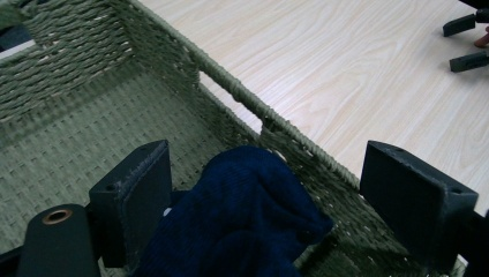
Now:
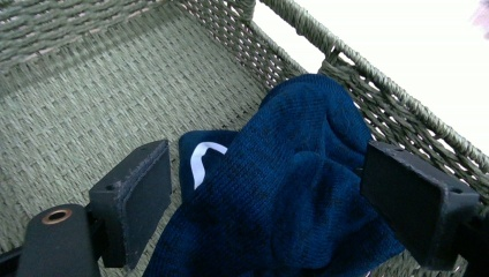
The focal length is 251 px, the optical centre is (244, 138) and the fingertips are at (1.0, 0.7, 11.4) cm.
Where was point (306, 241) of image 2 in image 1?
out of view
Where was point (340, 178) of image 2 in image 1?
[265, 261]
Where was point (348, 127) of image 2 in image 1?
[286, 195]
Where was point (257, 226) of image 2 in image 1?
out of view
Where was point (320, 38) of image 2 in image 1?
[253, 107]
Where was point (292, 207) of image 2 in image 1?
out of view
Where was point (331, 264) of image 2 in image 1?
out of view
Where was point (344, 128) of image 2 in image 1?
[281, 196]
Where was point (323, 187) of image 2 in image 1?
[251, 270]
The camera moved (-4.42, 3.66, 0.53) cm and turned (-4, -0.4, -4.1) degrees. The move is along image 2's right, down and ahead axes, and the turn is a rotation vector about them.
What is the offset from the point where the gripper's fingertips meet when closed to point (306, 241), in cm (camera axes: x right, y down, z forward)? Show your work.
In image 1: out of view, so can't triangulate
Depth by eye ≈ 13.2 cm
Right of the camera = (x − centre x) × depth / focal length = (306 − 244) × 13.2 / 251 = 3.3 cm
Down from the camera = (y − centre y) × depth / focal length = (241 − 138) × 13.2 / 251 = 5.4 cm
From the fingertips = (right, down, depth) − fingertips = (3.3, 5.4, 13.2) − (1.0, 0.7, 11.4) = (2.3, 4.7, 1.8) cm
Between the fingers? no
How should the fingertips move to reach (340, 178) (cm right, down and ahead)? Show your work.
In image 1: (265, 261)
Lens distortion: small
With the camera's turn undone = (265, 261) rotated by (4, 0.4, 4.1) degrees = (258, 241)
Disparity in x = 258 − 340 = -82 px
Pixels from centre = 258 − 244 = 14 px
Depth = (focal length × move right − pixels from centre × move ahead) / disparity = (251 × (-4.42) − 14 × 0.53) / (-82) = (-1109.42 − 7.42) / (-82) = -1116.84 / (-82) = 13.6 cm
Right of the camera = (x − centre x) × depth / focal length = (340 − 244) × 13.6 / 251 = 5.2 cm
Down from the camera = (y − centre y) × depth / focal length = (178 − 138) × 13.6 / 251 = 2.2 cm
From the fingertips = (right, down, depth) − fingertips = (5.2, 2.2, 13.6) − (1.0, 0.7, 11.4) = (4.2, 1.5, 2.2) cm
Between the fingers? no
